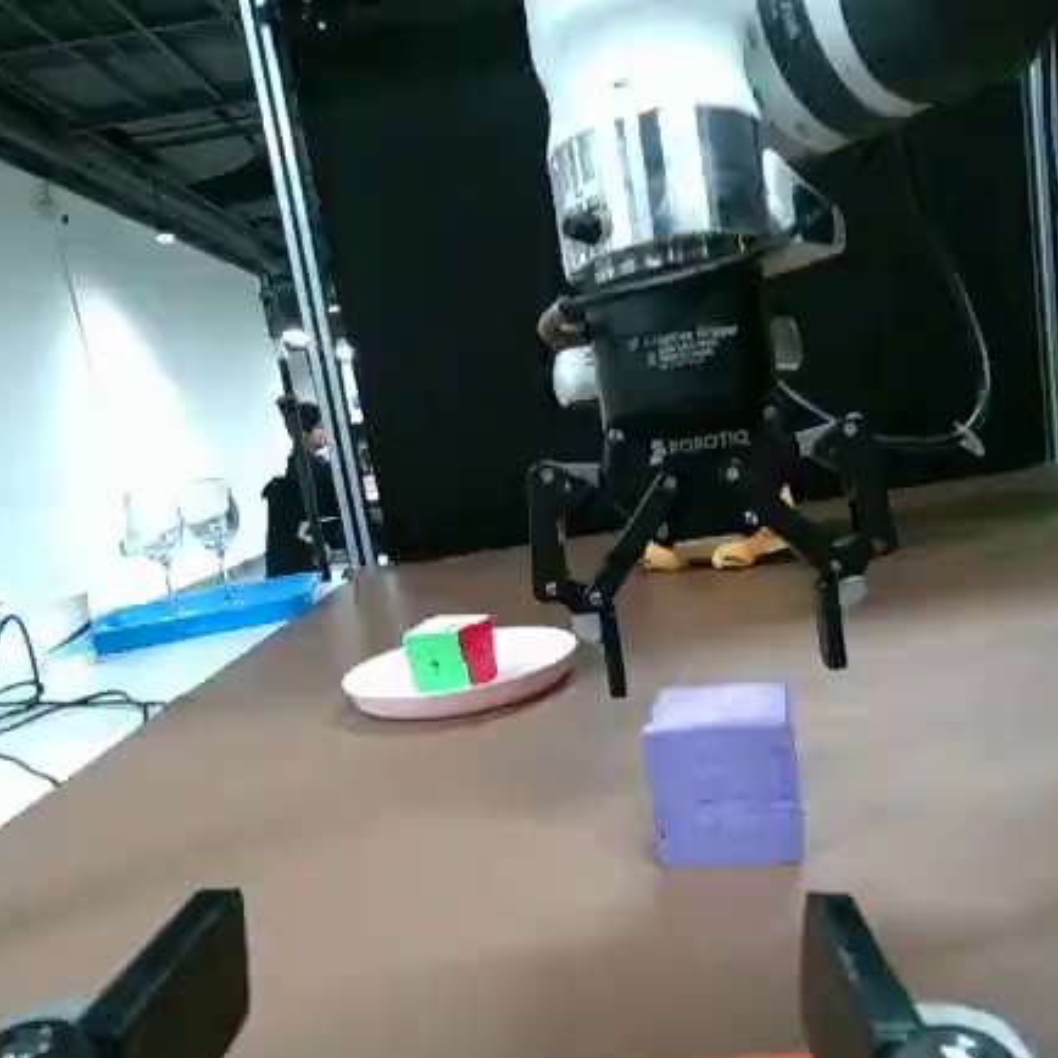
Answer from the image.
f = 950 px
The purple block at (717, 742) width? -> Just about 5.9 centimetres.
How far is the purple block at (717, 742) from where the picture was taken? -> Roughly 38.4 centimetres.
